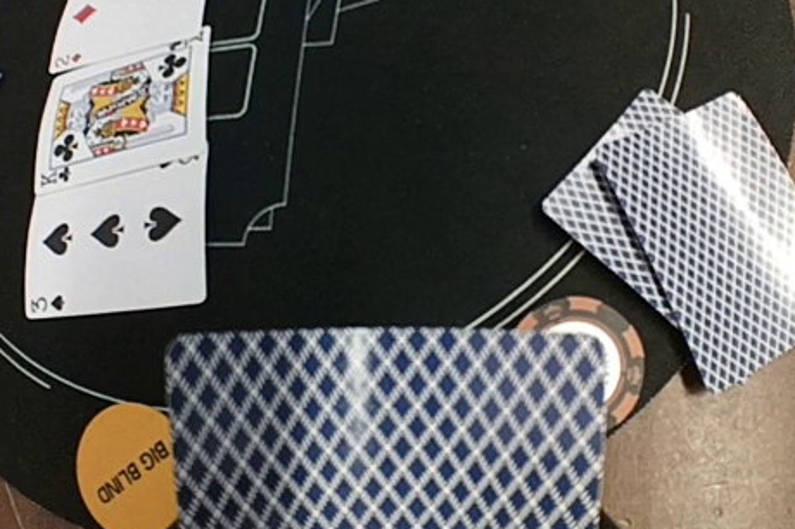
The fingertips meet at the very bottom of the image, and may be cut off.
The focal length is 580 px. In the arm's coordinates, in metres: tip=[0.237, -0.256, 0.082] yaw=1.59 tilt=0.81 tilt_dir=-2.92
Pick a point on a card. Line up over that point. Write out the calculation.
Card: pixel (123, 116)
Spot straight below the gripper: (392, 514)
Offset right in the picture ≈ -0.126 m
Offset up in the picture ≈ 0.129 m
Picture right, in the arm's axes = (cos(yaw), sin(yaw)) = (cos(1.59), sin(1.59)) = (-0.019, 1.000)
Picture up, in the arm's axes = (-sin(yaw), cos(yaw)) = (-1.000, -0.019)
Move = offset right * picture right + offset up * picture up = -0.126 * (-0.019, 1.000) + 0.129 * (-1.000, -0.019) = (-0.127, -0.128) m
Target = tip + move = (0.237, -0.256) + (-0.127, -0.128) = (0.110, -0.384) m
Distance to move = sqrt((-0.127)^2 + (-0.128)^2) = 0.180 m
Lined up already (within 0.02 m)? 0.180 >= 0.02, so no
